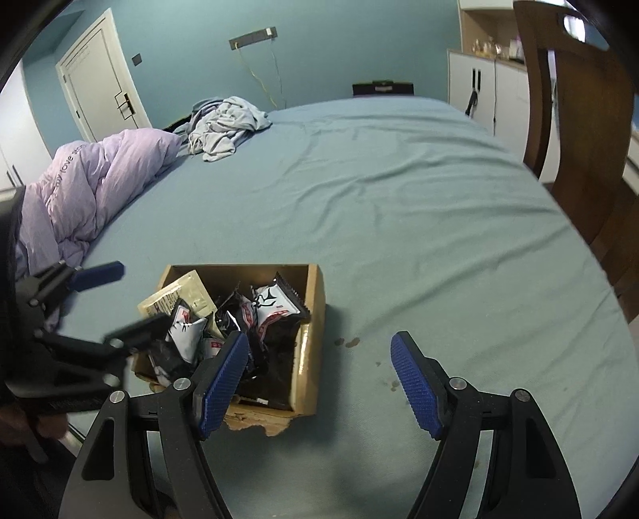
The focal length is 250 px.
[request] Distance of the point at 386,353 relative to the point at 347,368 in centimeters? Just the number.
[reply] 4
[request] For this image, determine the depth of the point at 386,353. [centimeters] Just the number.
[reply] 23
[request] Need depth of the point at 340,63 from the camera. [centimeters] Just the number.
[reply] 121
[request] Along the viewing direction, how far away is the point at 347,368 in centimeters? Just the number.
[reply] 23
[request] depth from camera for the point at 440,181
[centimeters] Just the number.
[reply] 38
